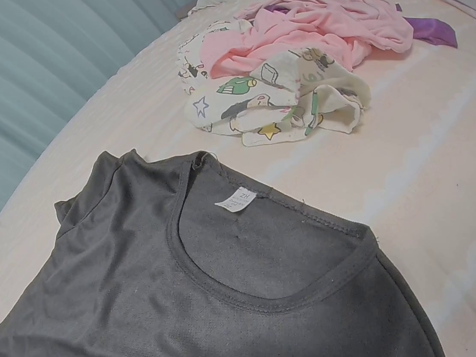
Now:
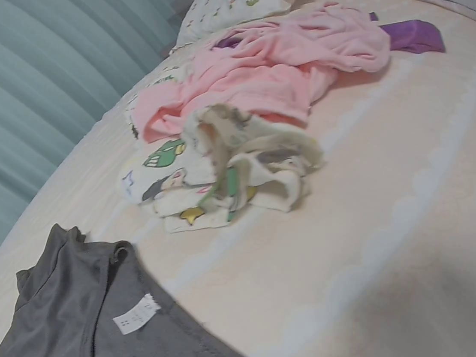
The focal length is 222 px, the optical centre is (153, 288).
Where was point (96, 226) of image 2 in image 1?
[154, 150]
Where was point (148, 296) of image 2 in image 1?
[242, 188]
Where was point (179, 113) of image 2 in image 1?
[246, 56]
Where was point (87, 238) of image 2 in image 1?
[146, 160]
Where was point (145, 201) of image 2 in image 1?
[223, 119]
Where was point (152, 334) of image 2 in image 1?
[253, 214]
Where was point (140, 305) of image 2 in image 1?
[236, 195]
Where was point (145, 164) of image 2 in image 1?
[219, 92]
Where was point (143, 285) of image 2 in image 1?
[233, 182]
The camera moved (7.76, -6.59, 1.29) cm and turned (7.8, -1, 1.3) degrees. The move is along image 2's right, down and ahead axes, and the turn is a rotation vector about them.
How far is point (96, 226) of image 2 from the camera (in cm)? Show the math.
Match in image 1: (154, 150)
Lens distortion: too large to triangulate
Depth by eye ≈ 28.8 cm
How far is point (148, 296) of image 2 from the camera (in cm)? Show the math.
Match in image 1: (242, 188)
Lens distortion: too large to triangulate
Depth by eye ≈ 16.4 cm
